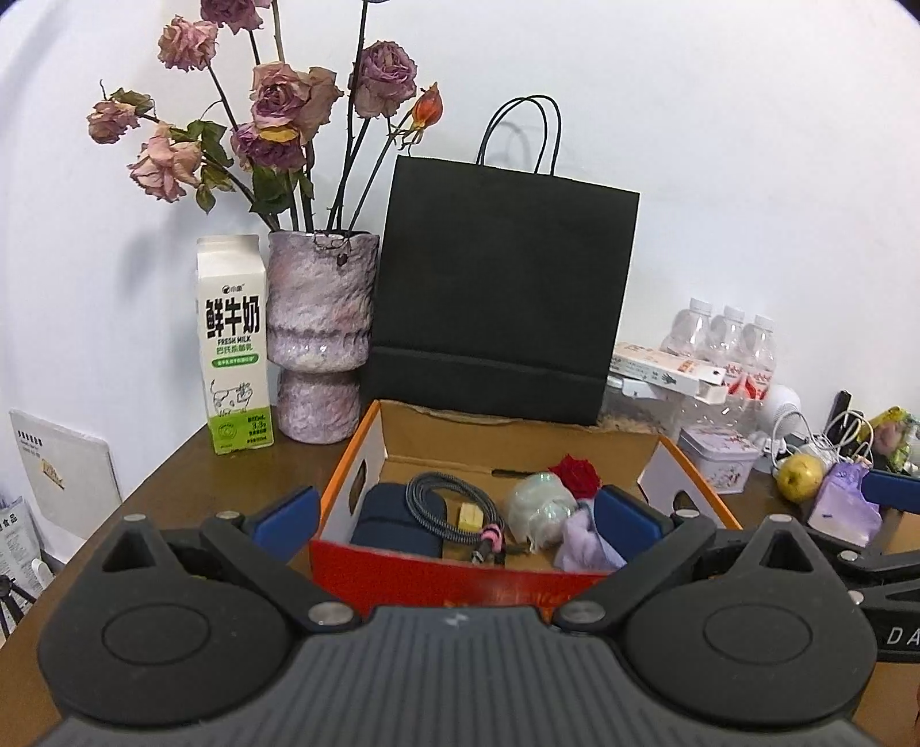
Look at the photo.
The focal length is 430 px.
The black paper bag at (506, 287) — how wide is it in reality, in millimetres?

Just about 251 mm.

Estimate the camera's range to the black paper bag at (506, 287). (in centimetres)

Approximately 42.1 cm.

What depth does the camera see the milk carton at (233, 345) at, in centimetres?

That's 39.7 cm.

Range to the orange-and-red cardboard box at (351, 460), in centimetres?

Roughly 33.4 cm from the viewpoint.

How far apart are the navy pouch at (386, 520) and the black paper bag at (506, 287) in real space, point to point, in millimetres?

They're about 249 mm apart.

